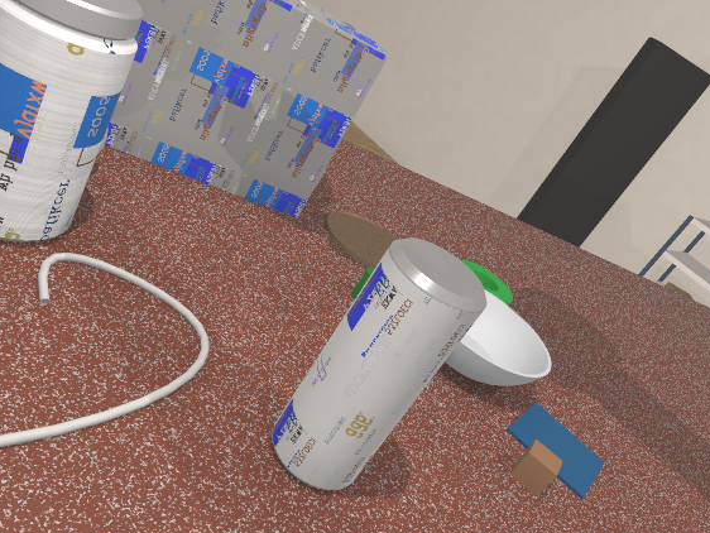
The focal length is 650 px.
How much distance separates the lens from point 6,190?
35.1cm

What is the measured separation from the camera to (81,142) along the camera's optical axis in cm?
35.7

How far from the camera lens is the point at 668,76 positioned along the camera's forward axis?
2431 millimetres

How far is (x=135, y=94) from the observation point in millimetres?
511

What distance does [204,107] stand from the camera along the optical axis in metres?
0.529

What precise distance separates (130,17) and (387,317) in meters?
0.204

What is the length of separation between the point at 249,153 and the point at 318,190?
14.4 centimetres

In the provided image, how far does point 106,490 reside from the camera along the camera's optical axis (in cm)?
27.9

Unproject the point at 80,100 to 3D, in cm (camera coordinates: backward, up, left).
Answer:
(-33.8, 8.7, 14.3)

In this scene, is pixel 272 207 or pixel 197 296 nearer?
pixel 197 296

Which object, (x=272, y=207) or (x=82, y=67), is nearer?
(x=82, y=67)

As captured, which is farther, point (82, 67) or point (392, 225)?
point (392, 225)

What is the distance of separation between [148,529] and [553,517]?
0.273 m

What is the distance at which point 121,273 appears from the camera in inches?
15.71

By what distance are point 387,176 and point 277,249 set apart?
0.354 metres

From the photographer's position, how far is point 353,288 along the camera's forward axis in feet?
1.800

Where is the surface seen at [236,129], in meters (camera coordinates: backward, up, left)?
(-0.544, 0.115, 0.099)
